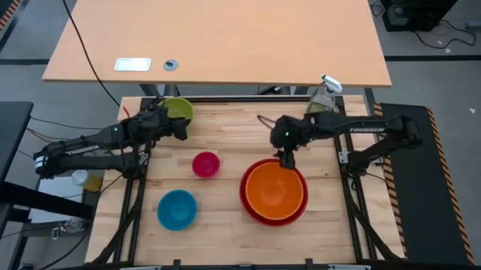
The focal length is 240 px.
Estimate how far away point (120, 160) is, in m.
0.893
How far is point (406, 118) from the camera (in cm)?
68.7
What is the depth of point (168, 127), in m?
0.816
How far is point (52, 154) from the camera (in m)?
0.687
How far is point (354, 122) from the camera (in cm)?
65.9
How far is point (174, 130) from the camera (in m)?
0.790
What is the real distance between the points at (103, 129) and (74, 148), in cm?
9.6
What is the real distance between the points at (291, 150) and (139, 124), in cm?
49.1
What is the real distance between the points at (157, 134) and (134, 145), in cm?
7.9
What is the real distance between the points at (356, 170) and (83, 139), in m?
0.937
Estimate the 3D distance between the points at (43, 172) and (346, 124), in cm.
90.2
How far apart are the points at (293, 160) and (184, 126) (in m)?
0.375
